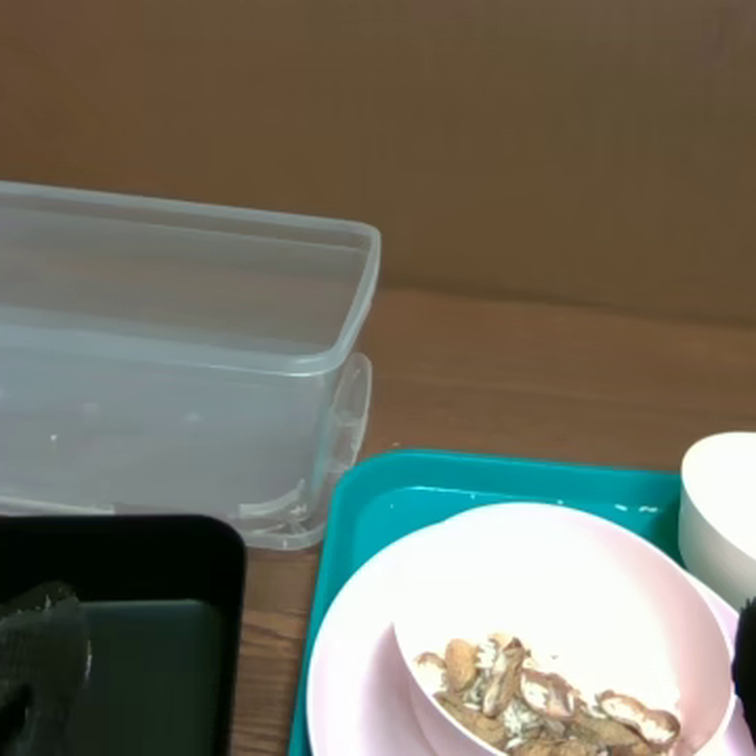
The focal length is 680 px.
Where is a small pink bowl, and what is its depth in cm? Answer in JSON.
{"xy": [530, 570], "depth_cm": 30.9}
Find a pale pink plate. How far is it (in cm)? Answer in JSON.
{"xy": [362, 721], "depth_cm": 24.1}
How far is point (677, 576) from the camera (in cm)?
27.6
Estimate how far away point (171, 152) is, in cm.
59.6
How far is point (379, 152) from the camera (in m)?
0.582
